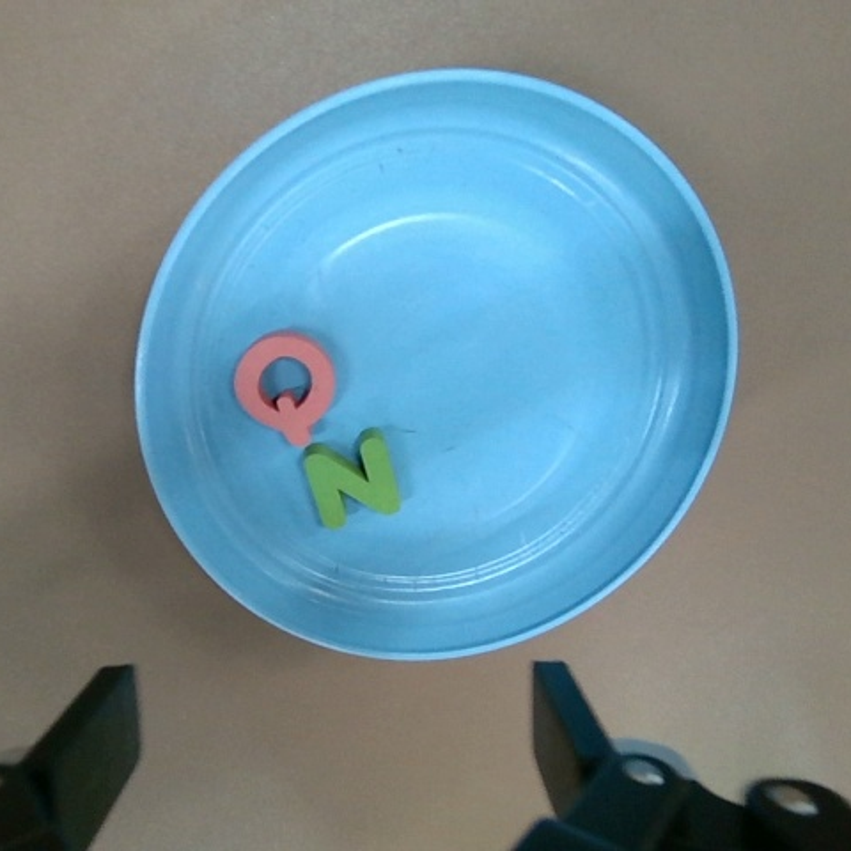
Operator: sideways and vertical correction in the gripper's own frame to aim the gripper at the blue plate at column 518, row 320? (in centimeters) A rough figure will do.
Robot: Right by 6cm / up by 9cm
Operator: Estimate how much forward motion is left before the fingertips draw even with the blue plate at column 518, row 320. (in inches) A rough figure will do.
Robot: Roughly 3in
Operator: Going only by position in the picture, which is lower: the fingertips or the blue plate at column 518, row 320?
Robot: The fingertips
